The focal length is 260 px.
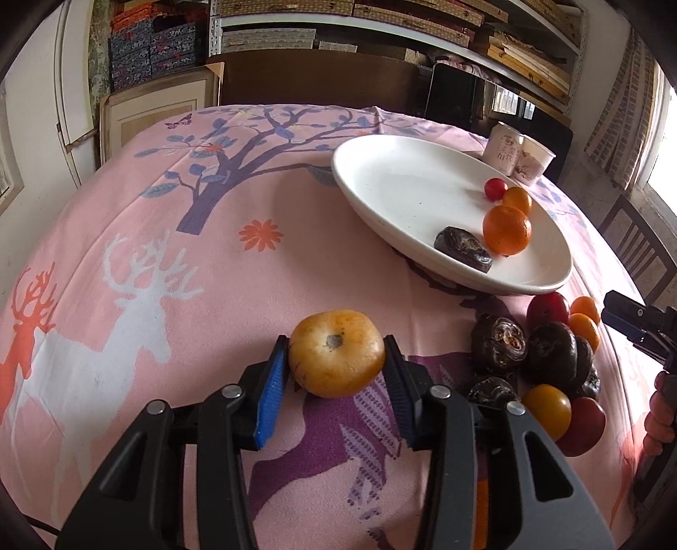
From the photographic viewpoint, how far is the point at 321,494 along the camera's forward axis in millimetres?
86

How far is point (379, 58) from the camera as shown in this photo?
767 millimetres

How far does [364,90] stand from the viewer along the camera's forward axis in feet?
2.843

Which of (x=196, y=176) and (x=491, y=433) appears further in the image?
(x=196, y=176)

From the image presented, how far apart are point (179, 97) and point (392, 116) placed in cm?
89.8

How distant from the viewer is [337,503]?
8.4 centimetres

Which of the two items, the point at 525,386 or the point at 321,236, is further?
the point at 321,236

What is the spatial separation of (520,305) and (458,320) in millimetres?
71

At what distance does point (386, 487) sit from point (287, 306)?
0.111 meters

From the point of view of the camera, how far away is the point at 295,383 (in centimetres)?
12.0

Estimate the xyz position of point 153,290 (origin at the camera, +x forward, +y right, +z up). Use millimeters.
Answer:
(139, -118, -8)

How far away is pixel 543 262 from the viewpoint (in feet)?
0.626

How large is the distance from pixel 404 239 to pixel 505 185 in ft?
0.713

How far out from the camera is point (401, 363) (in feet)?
0.307

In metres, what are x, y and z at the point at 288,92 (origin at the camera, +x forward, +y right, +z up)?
(0.848, -0.189, 0.759)

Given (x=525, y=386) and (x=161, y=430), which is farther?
(x=525, y=386)

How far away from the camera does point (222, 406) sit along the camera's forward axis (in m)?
0.067

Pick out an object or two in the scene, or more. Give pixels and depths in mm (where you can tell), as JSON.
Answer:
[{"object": "chair", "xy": [635, 250]}, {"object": "dark fruit", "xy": [463, 254], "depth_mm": 150}, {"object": "yellow-orange persimmon", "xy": [337, 364], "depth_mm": 99}, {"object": "white oval plate", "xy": [402, 186], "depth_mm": 247}]
